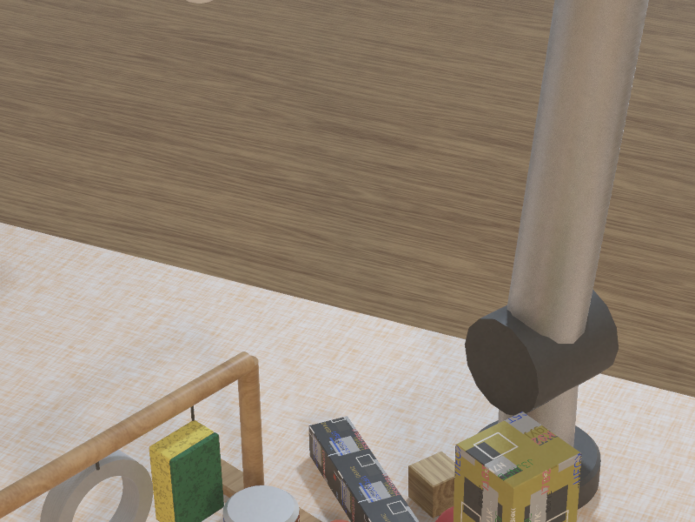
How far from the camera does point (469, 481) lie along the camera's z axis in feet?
4.414

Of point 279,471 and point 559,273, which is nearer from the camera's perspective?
point 559,273

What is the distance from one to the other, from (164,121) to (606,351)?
2546mm

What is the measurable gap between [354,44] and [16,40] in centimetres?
90.0

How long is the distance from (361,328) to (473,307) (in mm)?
1387

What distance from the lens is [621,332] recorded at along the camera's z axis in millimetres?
3159

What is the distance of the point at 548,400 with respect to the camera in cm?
152.9

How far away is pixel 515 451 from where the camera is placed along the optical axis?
4.379 feet

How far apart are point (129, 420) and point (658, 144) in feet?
8.494

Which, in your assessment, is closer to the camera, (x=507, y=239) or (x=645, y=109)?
(x=507, y=239)

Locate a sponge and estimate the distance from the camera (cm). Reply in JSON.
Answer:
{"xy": [187, 474], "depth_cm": 146.9}

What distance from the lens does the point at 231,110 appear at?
4.007 m

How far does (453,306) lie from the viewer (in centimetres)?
324.4

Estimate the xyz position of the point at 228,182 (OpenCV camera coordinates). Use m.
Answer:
(-0.268, -0.177, 3.693)

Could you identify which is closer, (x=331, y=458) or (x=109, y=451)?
(x=109, y=451)

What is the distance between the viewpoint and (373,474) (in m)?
1.585

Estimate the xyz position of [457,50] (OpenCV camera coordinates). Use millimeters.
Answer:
(287, -550, 4295)

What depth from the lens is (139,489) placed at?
1478 mm
